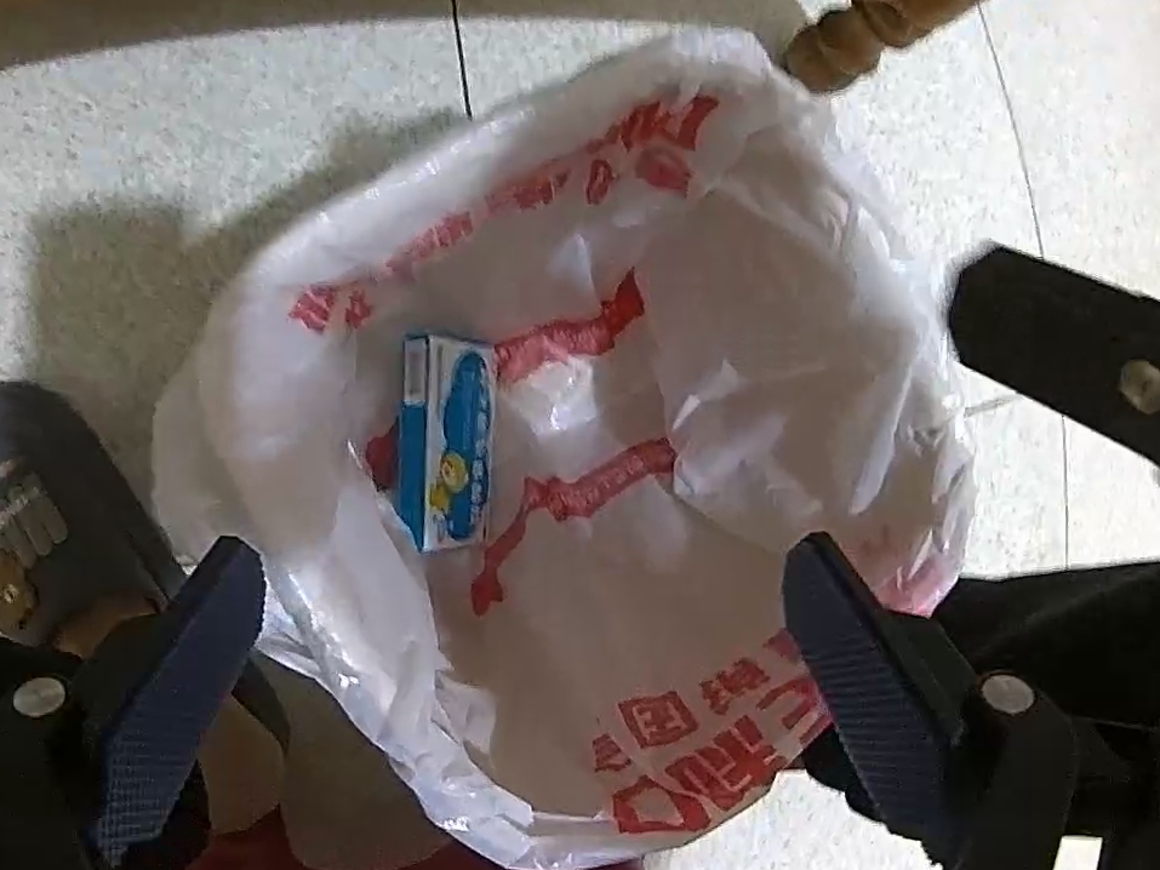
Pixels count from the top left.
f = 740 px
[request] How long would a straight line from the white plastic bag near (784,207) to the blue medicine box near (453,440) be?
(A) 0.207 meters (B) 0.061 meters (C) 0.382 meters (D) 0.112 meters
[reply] A
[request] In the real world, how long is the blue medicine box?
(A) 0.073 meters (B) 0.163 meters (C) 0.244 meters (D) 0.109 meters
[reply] D
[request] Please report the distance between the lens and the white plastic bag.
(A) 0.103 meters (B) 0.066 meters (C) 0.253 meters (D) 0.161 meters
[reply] C
